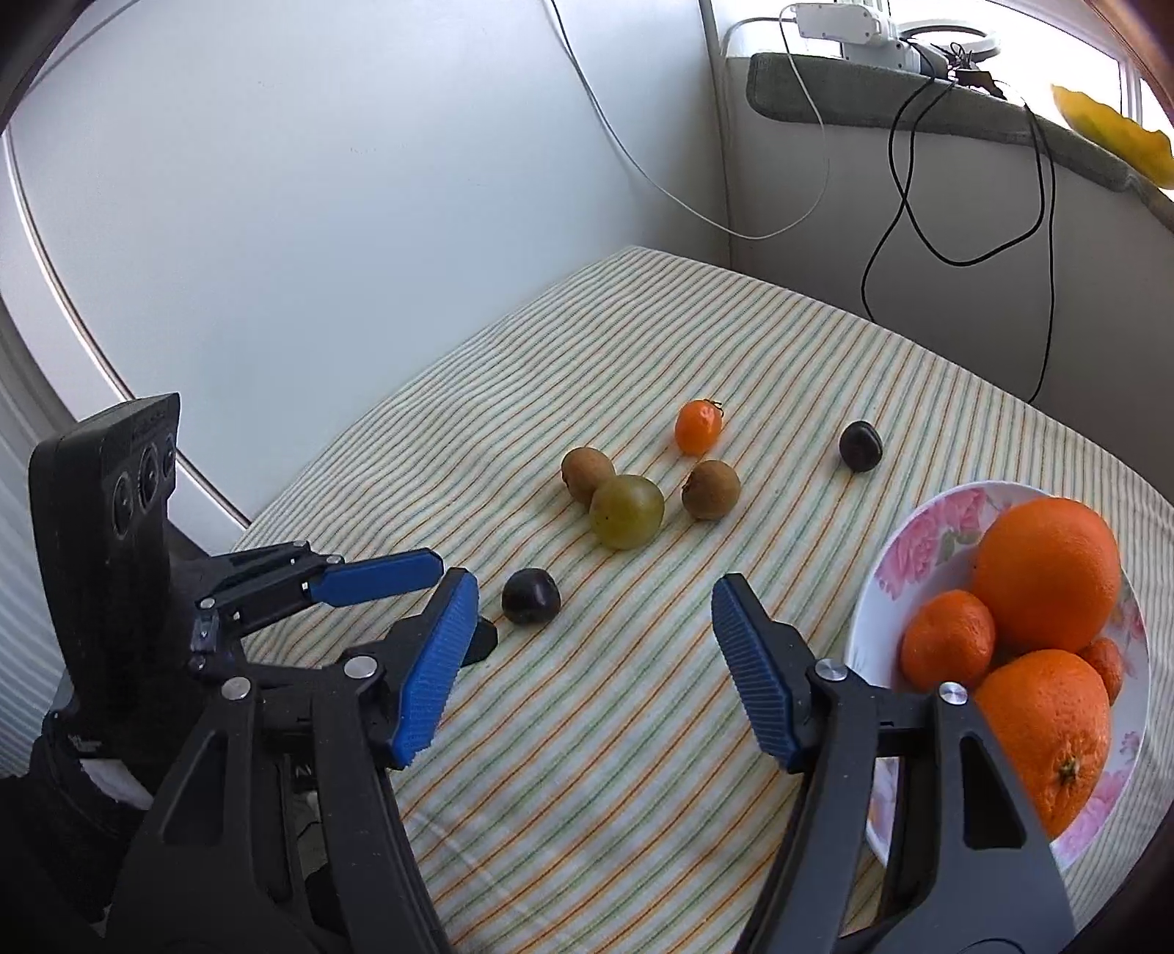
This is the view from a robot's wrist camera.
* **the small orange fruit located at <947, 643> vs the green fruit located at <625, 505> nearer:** The small orange fruit.
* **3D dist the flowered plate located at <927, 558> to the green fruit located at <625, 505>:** 129 mm.
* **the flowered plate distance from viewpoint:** 138 mm.
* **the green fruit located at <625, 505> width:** 32 mm.
